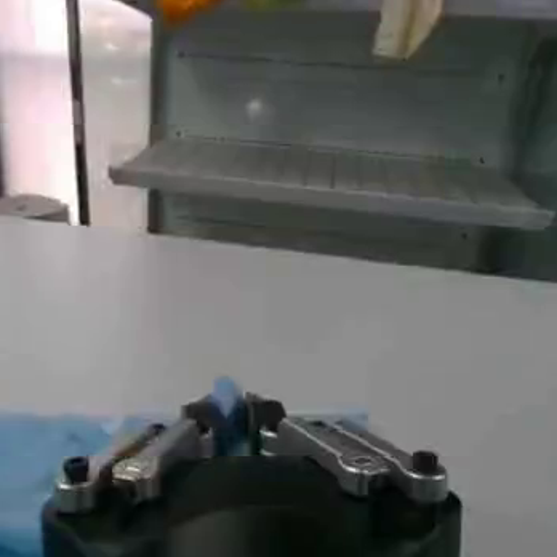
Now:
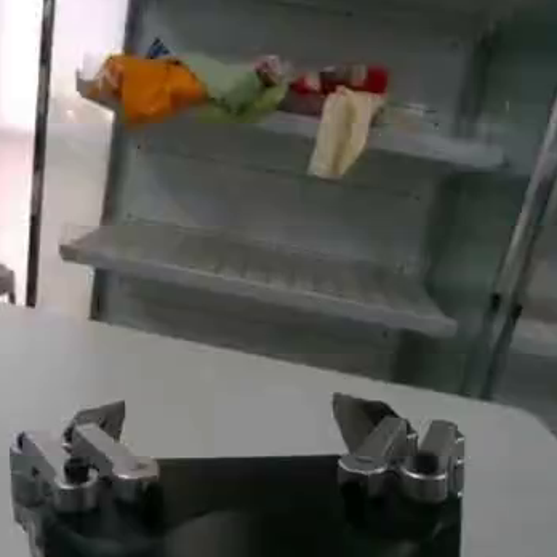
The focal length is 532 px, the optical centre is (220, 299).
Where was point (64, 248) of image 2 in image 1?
[113, 171]
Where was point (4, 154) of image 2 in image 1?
[44, 84]
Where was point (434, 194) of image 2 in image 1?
[521, 70]
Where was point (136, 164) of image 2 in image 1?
[180, 74]
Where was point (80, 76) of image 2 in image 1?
out of view
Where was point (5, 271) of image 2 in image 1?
[60, 206]
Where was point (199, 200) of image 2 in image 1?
[251, 108]
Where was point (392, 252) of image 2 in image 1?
[472, 143]
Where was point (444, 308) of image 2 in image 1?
[537, 198]
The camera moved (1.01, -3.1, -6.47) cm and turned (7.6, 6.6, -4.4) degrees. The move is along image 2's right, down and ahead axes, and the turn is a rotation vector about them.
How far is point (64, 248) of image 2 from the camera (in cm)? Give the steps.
Match in image 1: (113, 171)
Lens distortion: small
Without the rotation = (113, 171) rotated by (-7.6, -6.6, 4.4) degrees = (58, 231)
Disparity in y = 231 − 248 = -17 px
Pixels from centre = 231 − 299 = -68 px
Depth = (focal length × move down − pixels from centre × move ahead) ÷ disparity = (532 × (-3.1) − (-68) × (-6.47)) ÷ (-17) = (-1649.2 − 439.96) ÷ (-17) = -2089.16 ÷ (-17) = 122.9 cm
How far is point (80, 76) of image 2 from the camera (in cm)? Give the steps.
Match in image 1: out of view, so can't triangulate
Estimated depth ≈ 112.2 cm
